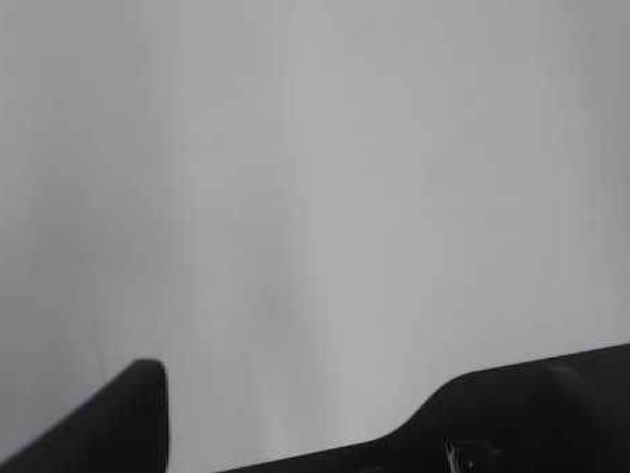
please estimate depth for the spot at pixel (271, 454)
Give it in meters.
Roughly 0.356 m from the viewpoint.
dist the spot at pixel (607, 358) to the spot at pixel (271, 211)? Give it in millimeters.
It comes to 210 mm.
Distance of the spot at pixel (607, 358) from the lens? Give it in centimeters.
Roughly 38.3 cm.
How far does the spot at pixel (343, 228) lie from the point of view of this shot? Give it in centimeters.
I'd say 38.9 cm.
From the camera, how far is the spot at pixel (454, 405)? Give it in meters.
Maybe 0.370 m.
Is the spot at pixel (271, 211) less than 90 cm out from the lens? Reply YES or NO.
YES
